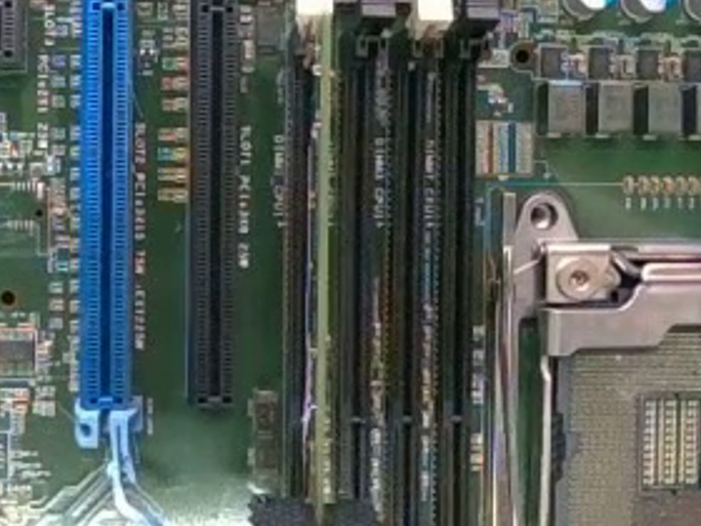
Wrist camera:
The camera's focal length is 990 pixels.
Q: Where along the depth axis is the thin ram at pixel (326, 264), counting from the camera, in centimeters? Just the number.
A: 19.0
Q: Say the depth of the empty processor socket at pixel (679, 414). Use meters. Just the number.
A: 0.210
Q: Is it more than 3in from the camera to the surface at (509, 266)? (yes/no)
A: Yes.
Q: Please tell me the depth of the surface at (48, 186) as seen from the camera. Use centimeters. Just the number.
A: 18.8
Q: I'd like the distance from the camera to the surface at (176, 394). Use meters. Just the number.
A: 0.195
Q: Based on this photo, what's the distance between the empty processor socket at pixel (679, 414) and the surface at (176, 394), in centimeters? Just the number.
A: 10.3
